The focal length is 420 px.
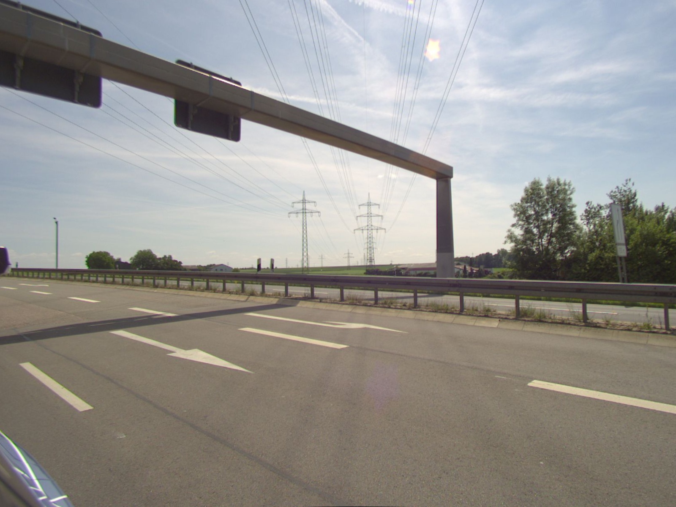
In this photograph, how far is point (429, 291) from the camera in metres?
10.1

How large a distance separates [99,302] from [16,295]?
727 centimetres

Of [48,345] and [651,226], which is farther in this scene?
[651,226]

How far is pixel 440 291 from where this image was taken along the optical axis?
989cm

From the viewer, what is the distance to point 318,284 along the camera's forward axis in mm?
12839

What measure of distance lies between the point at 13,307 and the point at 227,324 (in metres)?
9.53

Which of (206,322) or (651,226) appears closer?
(206,322)

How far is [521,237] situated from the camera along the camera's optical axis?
3775 centimetres

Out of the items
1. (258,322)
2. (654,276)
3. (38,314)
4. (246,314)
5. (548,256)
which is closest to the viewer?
(258,322)

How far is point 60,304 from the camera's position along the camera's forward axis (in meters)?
15.2

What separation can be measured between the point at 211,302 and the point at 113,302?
385cm

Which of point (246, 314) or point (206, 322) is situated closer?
point (206, 322)

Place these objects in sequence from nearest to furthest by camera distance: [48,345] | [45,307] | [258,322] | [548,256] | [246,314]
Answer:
[48,345] → [258,322] → [246,314] → [45,307] → [548,256]

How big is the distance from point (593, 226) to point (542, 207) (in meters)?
4.18

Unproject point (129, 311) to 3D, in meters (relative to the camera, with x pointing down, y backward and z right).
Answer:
(1.64, -12.60, -6.05)

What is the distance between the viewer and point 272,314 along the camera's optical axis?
11.1 m

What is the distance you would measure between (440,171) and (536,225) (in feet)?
71.0

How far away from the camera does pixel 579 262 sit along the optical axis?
1302 inches

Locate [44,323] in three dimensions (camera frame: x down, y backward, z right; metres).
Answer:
(1.64, -10.55, -7.07)

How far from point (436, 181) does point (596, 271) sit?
1778cm

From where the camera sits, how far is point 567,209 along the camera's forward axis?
117ft

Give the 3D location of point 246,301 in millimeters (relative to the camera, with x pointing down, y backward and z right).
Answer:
(1605, -14563, -3097)

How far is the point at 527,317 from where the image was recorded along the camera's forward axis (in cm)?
866
